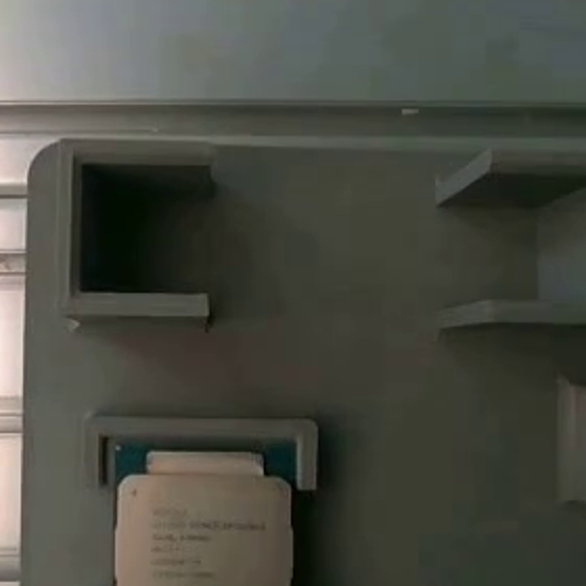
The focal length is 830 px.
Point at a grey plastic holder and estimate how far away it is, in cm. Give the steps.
Pixel: (578, 201)
Edge pixels: (533, 156), (539, 323)
Span in pixels = √((539 - 533)² + (323 - 156)²) = 167 px
Physical span ≈ 3.7 cm
Distance = focal length × physical span / span in pixels = 830 × 3.7 / 167 = 18.4 cm
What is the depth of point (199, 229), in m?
0.22
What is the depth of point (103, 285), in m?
0.21
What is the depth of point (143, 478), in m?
0.20
